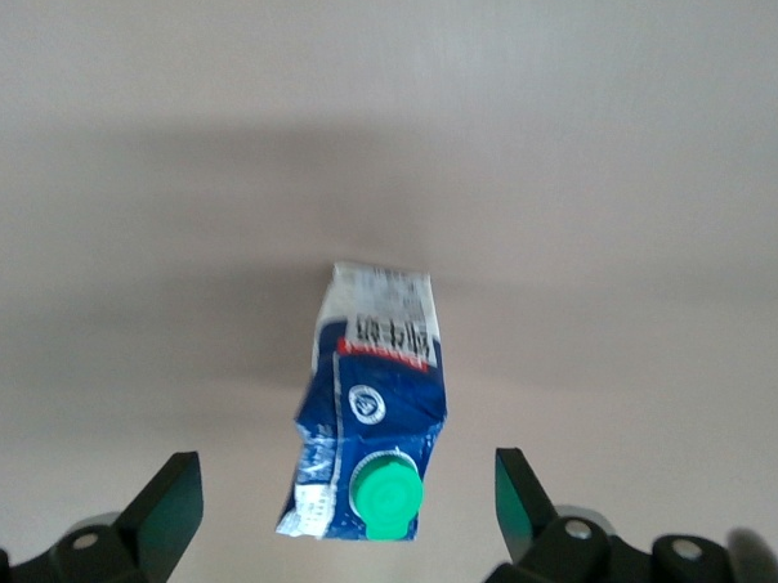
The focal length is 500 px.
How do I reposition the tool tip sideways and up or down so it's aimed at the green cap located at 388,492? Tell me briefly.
Approximately 0.6 inches to the right and 1.6 inches down.
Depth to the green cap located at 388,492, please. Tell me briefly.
Maybe 8.5 inches.
